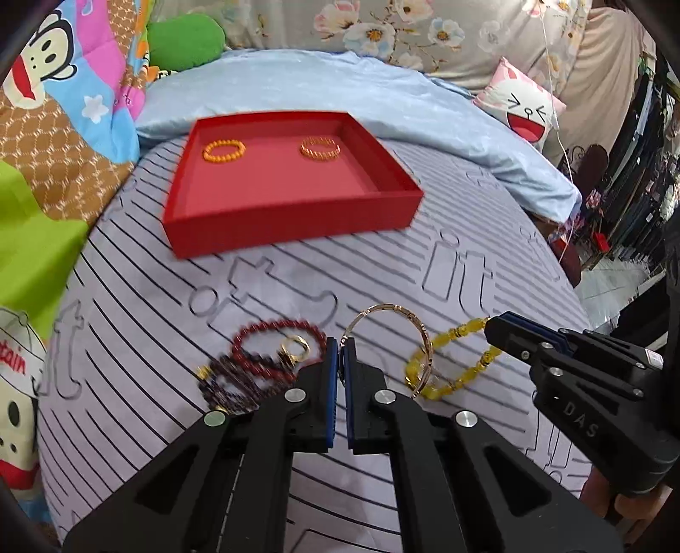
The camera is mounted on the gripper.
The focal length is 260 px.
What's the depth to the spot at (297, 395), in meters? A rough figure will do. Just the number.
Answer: 0.08
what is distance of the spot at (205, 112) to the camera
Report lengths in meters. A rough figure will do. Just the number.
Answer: 0.33
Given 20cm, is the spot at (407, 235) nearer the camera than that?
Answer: No
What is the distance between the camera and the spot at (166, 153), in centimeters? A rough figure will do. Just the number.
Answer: 31
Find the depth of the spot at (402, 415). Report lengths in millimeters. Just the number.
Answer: 68
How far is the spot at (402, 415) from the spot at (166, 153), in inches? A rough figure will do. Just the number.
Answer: 17
